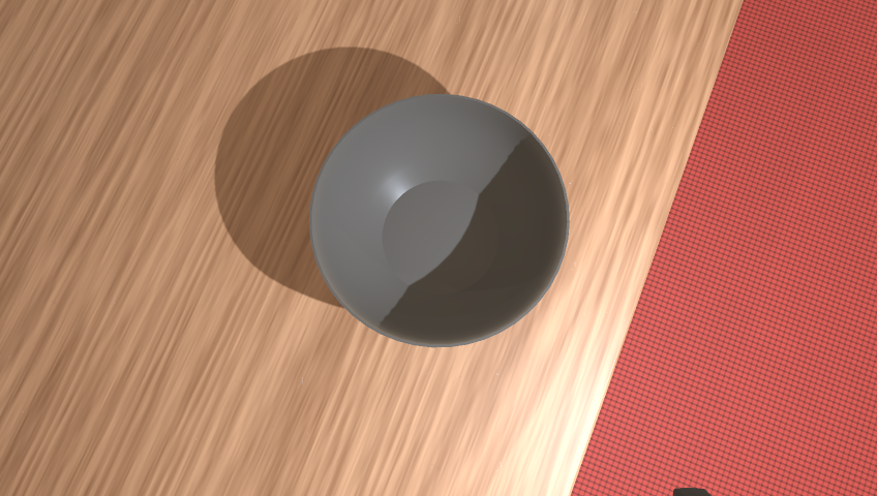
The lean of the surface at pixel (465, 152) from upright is 44°.
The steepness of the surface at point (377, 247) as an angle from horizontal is 36°.
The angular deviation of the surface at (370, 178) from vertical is 42°.
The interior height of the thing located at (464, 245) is 7 cm.
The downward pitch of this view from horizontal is 80°.
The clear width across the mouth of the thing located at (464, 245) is 18 cm.
